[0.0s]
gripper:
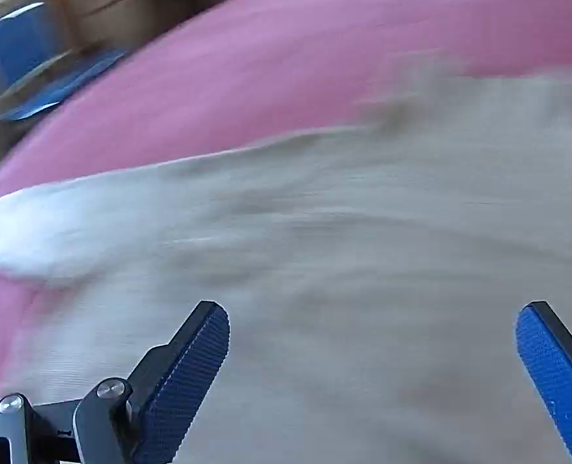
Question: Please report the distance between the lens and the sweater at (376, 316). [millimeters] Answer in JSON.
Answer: {"answer_mm": 195}

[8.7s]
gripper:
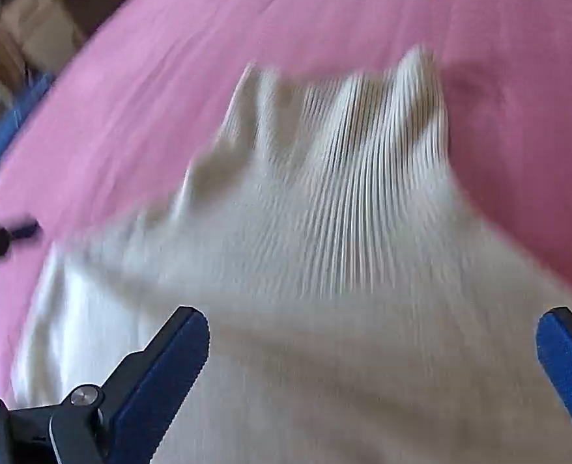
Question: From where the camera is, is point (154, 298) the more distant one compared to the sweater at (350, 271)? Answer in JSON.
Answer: {"answer": true}

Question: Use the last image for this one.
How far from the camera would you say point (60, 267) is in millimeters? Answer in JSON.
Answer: {"answer_mm": 426}

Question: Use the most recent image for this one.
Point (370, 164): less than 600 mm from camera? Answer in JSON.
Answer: {"answer": true}

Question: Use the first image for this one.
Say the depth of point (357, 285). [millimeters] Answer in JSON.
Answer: {"answer_mm": 211}

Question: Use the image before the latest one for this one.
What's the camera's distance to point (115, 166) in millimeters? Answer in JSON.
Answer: {"answer_mm": 435}

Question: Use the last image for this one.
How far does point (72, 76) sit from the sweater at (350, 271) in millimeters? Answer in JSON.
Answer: {"answer_mm": 864}

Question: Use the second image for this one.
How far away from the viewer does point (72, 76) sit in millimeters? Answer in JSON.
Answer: {"answer_mm": 808}

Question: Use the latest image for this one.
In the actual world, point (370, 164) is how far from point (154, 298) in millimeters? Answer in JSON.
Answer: {"answer_mm": 215}

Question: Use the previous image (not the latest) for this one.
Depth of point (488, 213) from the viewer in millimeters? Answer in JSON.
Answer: {"answer_mm": 205}

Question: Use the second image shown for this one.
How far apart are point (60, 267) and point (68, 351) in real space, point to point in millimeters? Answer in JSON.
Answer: {"answer_mm": 114}

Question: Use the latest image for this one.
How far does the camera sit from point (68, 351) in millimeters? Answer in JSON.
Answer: {"answer_mm": 355}

